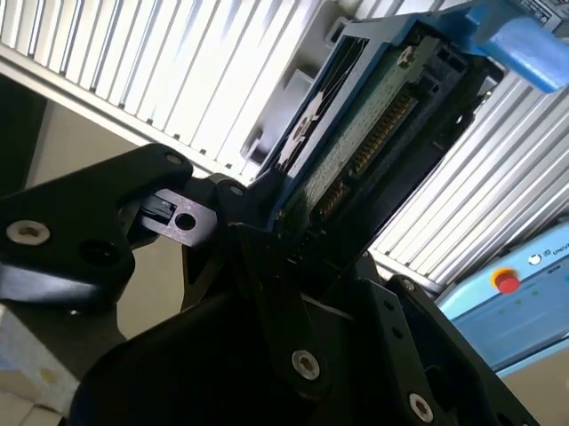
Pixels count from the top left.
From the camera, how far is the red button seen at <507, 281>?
Depth: 49.6 centimeters.
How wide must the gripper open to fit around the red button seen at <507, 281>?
Best guess: 3.0 centimeters.
